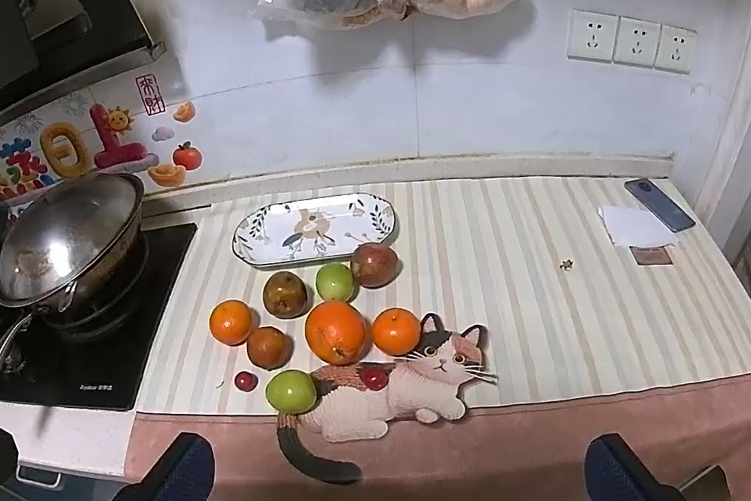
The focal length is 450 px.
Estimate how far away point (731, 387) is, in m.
0.514
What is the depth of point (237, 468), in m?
0.499
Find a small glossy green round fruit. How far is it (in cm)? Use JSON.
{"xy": [291, 390], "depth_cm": 52.3}
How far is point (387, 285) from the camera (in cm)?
67.3
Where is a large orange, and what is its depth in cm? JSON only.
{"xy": [335, 328], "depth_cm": 54.9}
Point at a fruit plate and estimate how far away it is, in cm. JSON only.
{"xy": [311, 230], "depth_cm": 75.8}
